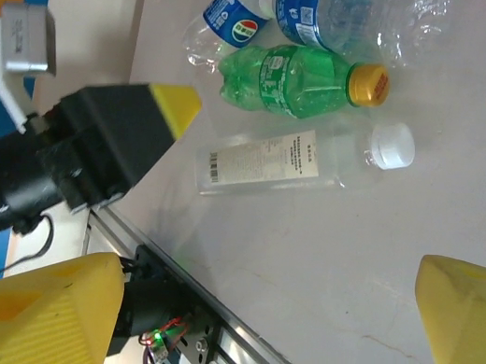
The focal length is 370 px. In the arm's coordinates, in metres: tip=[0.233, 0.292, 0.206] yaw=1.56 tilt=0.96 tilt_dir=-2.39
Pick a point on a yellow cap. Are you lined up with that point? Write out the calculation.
Yellow cap: at (369, 84)
Spot straight below the gripper: (484, 230)
Gap right in the image ≈ -0.051 m
Gap up in the image ≈ 0.097 m
Image right, in the arm's axes = (cos(yaw), sin(yaw)) = (cos(1.56), sin(1.56)) = (0.011, 1.000)
Image up, in the arm's axes = (-sin(yaw), cos(yaw)) = (-1.000, 0.011)
Move = gap right × image right + gap up × image up = -0.051 × (0.011, 1.000) + 0.097 × (-1.000, 0.011) = (-0.098, -0.050) m
Goal = tip + move = (0.233, 0.292) + (-0.098, -0.050) = (0.135, 0.242) m
Distance to move = √((-0.098)² + (-0.050)²) = 0.110 m
Lined up (within 0.02 m)? 0.110 ≥ 0.02, so no
